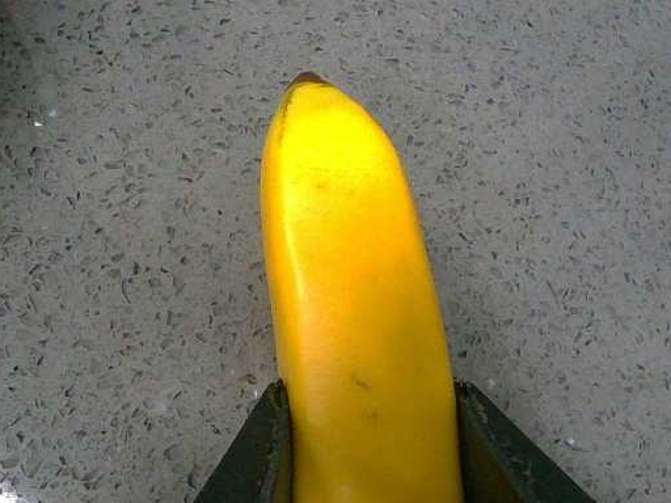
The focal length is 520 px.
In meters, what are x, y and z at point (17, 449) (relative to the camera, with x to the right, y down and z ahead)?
(-0.068, 0.042, 0.105)

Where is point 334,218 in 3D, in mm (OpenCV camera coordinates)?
(0, -6, 96)

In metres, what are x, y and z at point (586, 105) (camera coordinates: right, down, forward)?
(0.084, -0.049, 0.181)

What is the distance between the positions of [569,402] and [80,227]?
13.6 centimetres

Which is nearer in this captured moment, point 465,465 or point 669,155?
point 465,465

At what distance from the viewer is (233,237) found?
0.134m

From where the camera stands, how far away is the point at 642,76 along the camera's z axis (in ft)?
0.631

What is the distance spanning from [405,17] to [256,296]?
0.106m

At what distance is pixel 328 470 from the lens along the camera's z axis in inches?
3.18

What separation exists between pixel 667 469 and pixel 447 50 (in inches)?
5.50

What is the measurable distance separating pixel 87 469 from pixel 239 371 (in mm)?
39

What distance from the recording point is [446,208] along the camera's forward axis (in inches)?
6.03

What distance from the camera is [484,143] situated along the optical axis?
0.165m

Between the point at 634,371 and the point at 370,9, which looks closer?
the point at 634,371

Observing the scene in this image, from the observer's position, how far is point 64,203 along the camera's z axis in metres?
0.126

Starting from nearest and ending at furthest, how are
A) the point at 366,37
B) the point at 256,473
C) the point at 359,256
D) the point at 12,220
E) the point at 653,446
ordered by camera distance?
the point at 256,473 < the point at 359,256 < the point at 12,220 < the point at 653,446 < the point at 366,37

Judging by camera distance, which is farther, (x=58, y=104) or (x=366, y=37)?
(x=366, y=37)

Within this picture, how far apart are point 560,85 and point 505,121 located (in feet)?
0.093

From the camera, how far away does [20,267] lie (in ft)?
0.387

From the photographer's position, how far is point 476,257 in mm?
150

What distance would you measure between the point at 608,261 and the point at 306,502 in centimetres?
12.5

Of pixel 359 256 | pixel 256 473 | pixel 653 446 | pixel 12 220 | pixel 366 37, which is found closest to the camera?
pixel 256 473

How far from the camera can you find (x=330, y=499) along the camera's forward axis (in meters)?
0.079
